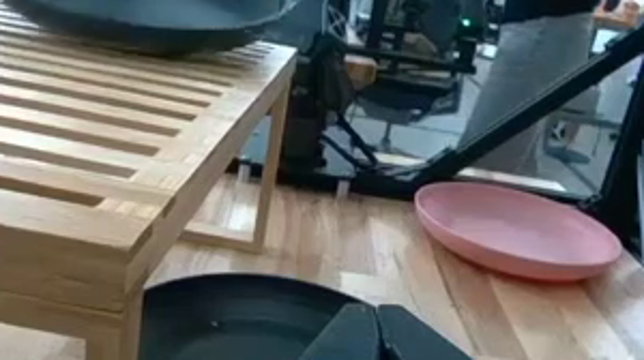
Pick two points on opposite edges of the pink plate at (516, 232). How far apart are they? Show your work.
True size ≈ 19.7 cm
Edge pixels: (417, 208), (617, 258)
Size in the image = √((617 - 417)² + (258 - 208)²) = 206 px
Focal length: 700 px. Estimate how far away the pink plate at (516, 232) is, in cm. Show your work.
Distance from the camera = focal length · true size / size in the image = 700 · 19.7 / 206 = 66.9 cm
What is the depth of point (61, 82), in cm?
30.4
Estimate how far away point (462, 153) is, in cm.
76.0
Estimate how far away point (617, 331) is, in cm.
55.7
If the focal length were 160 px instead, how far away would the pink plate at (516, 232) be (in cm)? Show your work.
Distance from the camera = focal length · true size / size in the image = 160 · 19.7 / 206 = 15.3 cm
